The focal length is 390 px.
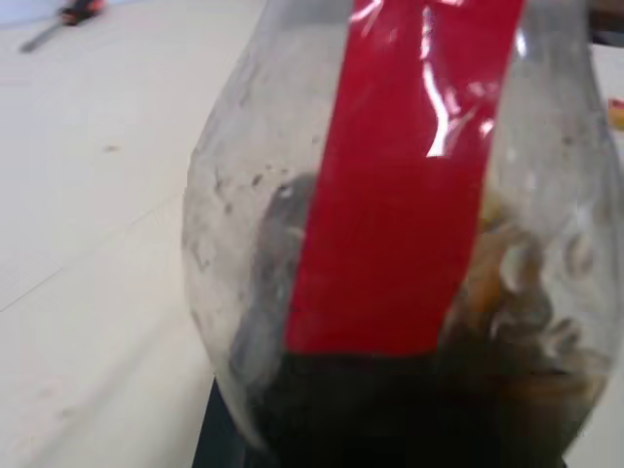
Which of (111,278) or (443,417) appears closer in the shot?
(443,417)

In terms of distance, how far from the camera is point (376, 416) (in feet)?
0.198

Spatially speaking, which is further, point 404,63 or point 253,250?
point 253,250

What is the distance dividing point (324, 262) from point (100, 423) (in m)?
0.110

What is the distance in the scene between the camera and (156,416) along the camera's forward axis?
12.6 centimetres

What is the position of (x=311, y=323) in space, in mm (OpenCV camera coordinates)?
(0, 14, 63)

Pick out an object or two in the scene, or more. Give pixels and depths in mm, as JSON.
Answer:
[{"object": "red label strip", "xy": [390, 185], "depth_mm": 60}]

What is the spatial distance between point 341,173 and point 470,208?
2.1cm

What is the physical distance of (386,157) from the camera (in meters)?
0.061

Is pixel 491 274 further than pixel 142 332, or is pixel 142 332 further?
pixel 142 332

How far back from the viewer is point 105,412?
0.127 m

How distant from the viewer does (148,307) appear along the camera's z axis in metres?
0.158

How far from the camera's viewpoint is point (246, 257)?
0.366ft

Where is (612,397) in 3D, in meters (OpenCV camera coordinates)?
(0.103, 0.055, 0.129)

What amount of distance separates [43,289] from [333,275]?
15.7 centimetres

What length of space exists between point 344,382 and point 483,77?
56 millimetres

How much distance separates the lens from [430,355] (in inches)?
2.37

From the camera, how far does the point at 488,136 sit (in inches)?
2.59
